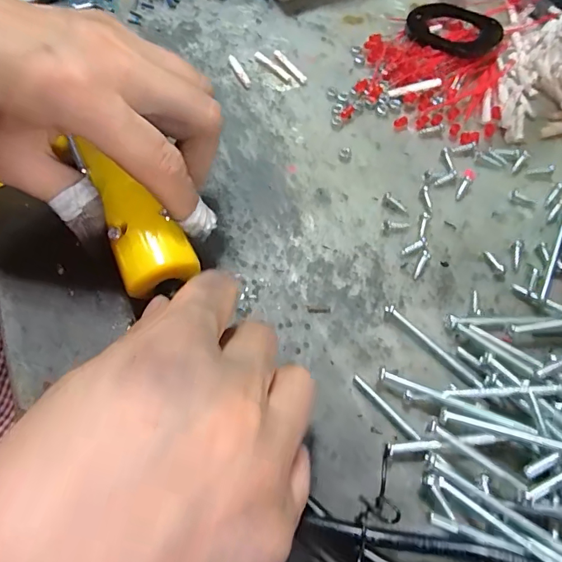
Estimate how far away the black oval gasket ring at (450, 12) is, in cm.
28.8
